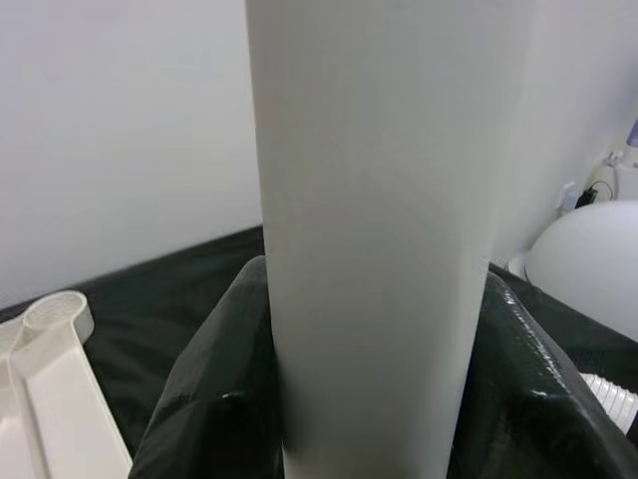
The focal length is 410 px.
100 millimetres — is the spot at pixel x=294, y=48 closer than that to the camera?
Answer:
yes
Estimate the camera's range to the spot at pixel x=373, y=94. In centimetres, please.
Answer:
~5.2 centimetres
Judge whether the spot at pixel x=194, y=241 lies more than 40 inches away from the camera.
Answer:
no
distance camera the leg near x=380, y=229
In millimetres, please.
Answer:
~53 millimetres
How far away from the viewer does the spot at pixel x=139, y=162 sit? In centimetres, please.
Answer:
~47.4 centimetres
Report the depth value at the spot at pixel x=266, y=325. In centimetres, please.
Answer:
~6.3 centimetres
